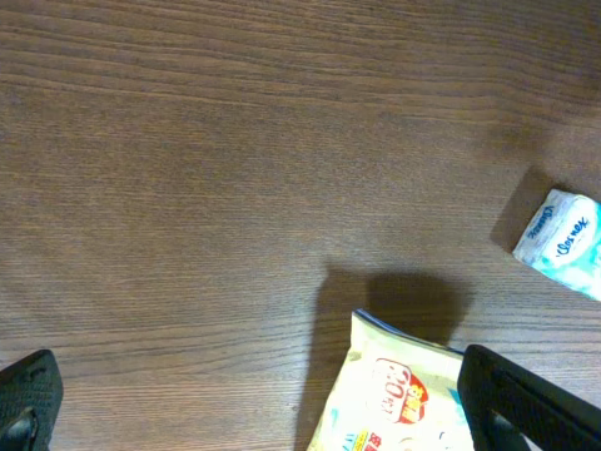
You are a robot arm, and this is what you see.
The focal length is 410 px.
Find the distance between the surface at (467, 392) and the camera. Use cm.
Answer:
roughly 9.6 centimeters
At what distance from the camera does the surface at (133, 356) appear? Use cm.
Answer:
roughly 24.4 centimeters
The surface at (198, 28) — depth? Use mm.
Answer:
roughly 213 millimeters
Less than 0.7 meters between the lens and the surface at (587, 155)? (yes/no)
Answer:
yes
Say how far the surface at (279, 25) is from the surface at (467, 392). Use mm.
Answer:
roughly 202 millimeters
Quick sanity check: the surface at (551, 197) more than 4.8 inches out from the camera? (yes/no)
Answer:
yes
